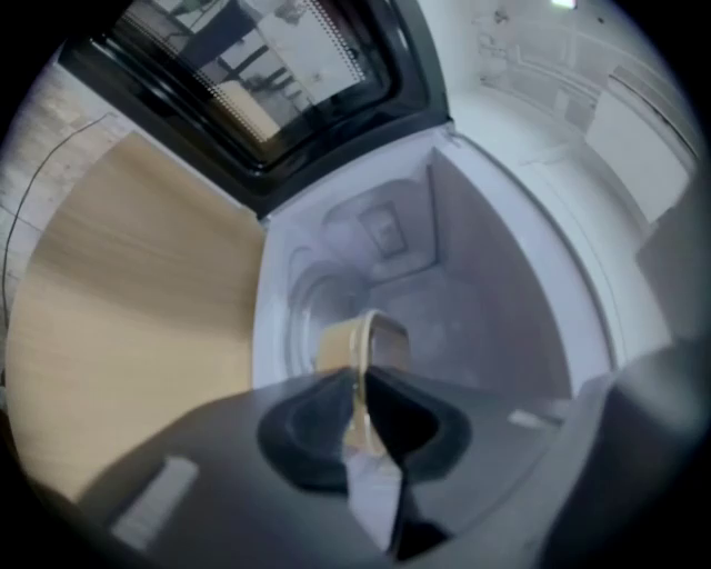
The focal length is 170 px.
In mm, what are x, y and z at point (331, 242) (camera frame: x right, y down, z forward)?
(-35, -57, 225)

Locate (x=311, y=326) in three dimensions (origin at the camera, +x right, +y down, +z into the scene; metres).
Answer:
(-0.044, 0.041, 0.155)

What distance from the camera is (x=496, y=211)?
0.265ft

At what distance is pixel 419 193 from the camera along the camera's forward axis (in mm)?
170

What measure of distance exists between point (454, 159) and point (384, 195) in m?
0.08

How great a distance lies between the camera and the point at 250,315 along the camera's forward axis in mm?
152

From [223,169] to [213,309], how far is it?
0.14 m

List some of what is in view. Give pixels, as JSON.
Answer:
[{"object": "beige food container", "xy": [361, 342]}]

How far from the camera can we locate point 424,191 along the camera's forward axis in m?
0.17

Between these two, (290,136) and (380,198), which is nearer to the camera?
(290,136)

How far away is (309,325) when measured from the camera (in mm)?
153

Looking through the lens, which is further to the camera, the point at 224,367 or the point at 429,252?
the point at 429,252

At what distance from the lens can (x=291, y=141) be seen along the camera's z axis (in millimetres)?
121

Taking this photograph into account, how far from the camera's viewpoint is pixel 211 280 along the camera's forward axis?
0.406ft

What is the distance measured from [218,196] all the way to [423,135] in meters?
0.22

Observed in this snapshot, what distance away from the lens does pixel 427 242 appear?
10.70 inches

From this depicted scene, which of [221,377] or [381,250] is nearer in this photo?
[221,377]

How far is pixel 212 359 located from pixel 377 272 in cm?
30.0
